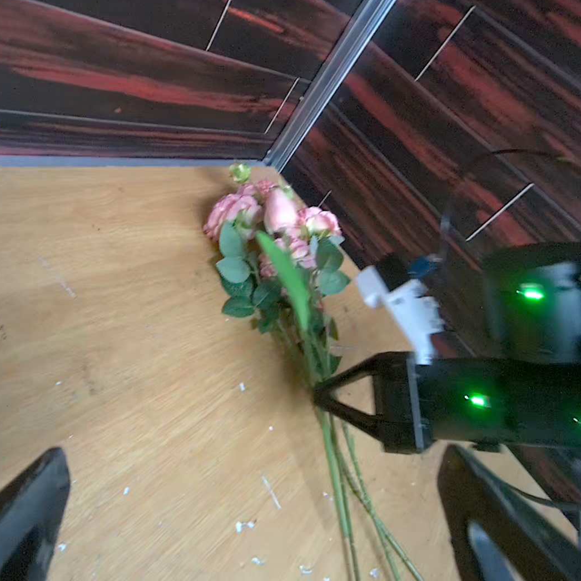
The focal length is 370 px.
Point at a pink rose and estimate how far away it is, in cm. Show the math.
Location: (235, 207)
Edges: (203, 226), (256, 201)
Apparent size = sqrt((256 - 203)**2 + (226 - 201)**2) = 59 px
Actual size ~ 7.5 cm
Distance = focal length * actual size / apparent size = 370 * 7.5 / 59 = 47.0 cm
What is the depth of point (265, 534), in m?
0.296
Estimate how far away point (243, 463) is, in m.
0.323
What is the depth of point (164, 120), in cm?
53.0
